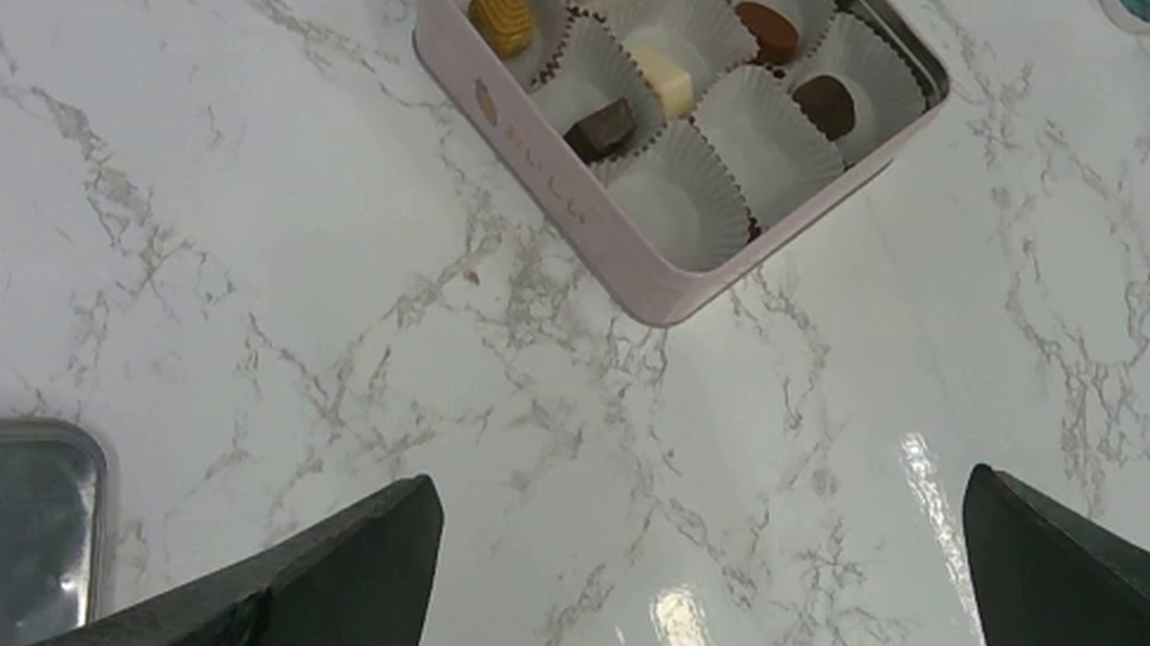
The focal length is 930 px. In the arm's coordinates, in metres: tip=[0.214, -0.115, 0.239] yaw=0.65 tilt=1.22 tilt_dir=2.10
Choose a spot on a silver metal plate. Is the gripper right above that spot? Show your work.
Silver metal plate: at (17, 481)
Where the gripper would land: (526, 610)
Gap right in the image: about -0.177 m
Gap up in the image: about 0.039 m
Image right, in the arm's axes = (cos(yaw), sin(yaw)) = (cos(0.65), sin(0.65)) = (0.796, 0.605)
Image up, in the arm's axes = (-sin(yaw), cos(yaw)) = (-0.605, 0.796)
Move = gap right * image right + gap up * image up = -0.177 * (0.796, 0.605) + 0.039 * (-0.605, 0.796) = (-0.164, -0.076) m
New position = tip + move = (0.214, -0.115) + (-0.164, -0.076) = (0.050, -0.191) m
Length of the move = sqrt((-0.164)^2 + (-0.076)^2) = 0.181 m
Lined up (within 0.02 m)? 0.181 >= 0.02, so no
